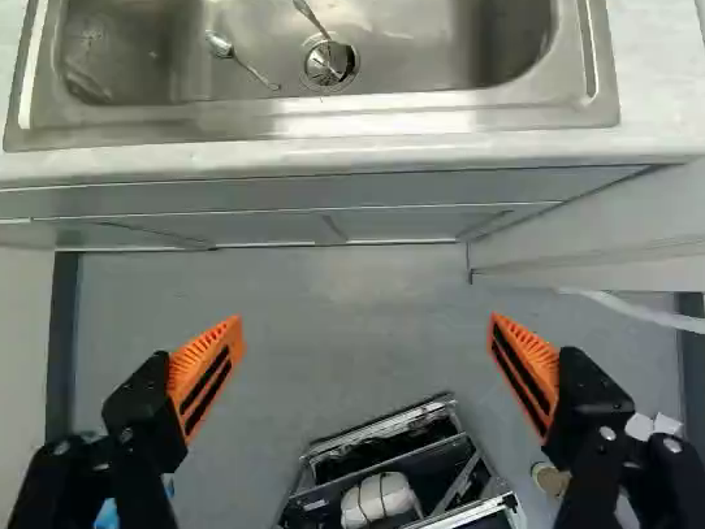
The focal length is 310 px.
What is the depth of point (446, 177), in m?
0.351
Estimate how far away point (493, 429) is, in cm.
112.7
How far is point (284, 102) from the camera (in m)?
0.315
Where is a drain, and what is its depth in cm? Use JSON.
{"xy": [332, 61], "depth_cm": 55.1}
